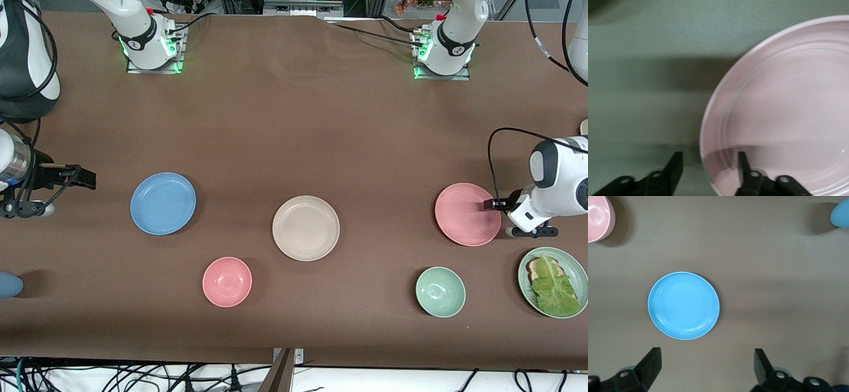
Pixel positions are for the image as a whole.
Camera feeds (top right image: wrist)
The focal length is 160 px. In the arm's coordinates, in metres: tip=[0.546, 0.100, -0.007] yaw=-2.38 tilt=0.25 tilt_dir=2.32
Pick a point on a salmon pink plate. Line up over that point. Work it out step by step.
Salmon pink plate: pixel (784, 105)
Spot straight below the gripper: (709, 159)
Offset right in the image ≈ 0.069 m
Offset up in the image ≈ 0.060 m
Image right, in the arm's axes = (cos(yaw), sin(yaw)) = (cos(-2.38), sin(-2.38)) = (-0.724, -0.690)
Image up, in the arm's axes = (-sin(yaw), cos(yaw)) = (0.690, -0.724)
Move = offset right × image right + offset up × image up = 0.069 × (-0.724, -0.690) + 0.060 × (0.690, -0.724) = (-0.009, -0.091) m
New position = tip + move = (0.546, 0.100) + (-0.009, -0.091) = (0.537, 0.009) m
Distance to move = √((-0.009)² + (-0.091)²) = 0.091 m
Lined up before the move (within 0.02 m)? 0.091 ≥ 0.02, so no
